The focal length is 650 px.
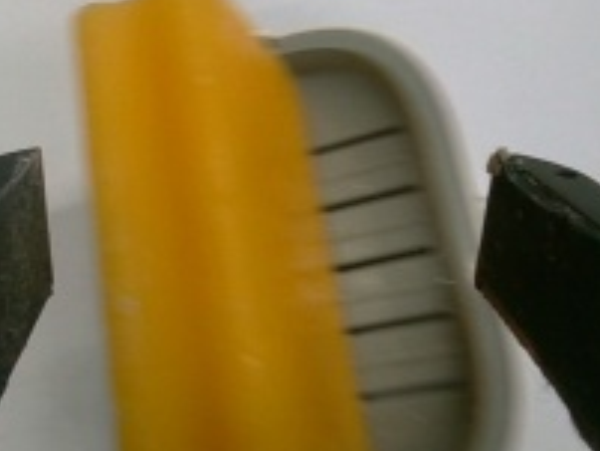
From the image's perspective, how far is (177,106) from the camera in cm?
11.7

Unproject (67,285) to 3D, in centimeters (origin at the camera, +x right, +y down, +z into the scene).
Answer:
(-7.3, 1.9, 19.6)

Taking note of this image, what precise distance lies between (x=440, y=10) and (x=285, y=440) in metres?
0.186

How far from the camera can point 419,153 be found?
0.596 ft

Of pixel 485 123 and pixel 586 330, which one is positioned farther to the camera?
pixel 485 123

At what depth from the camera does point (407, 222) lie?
0.586ft

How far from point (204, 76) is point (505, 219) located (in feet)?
0.189

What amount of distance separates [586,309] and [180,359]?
0.202 ft

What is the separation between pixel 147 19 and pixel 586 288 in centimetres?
8.9

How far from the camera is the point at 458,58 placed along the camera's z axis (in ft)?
0.789

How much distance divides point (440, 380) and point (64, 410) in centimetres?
10.8

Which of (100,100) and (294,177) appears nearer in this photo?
(100,100)

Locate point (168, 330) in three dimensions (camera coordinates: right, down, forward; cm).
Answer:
(-2.3, 1.8, 11.0)

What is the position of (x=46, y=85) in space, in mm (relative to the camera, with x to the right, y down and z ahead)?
(-85, -47, 208)

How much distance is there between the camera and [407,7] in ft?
0.792

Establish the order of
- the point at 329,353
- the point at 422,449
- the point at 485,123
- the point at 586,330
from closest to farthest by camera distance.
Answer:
the point at 586,330
the point at 329,353
the point at 422,449
the point at 485,123

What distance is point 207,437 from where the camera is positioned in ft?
0.349

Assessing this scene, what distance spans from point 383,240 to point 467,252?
21mm

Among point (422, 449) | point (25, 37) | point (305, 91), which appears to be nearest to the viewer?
point (422, 449)

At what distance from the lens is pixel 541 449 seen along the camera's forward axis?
0.697ft

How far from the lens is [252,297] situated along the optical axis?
0.363 feet

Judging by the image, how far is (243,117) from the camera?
12.6cm
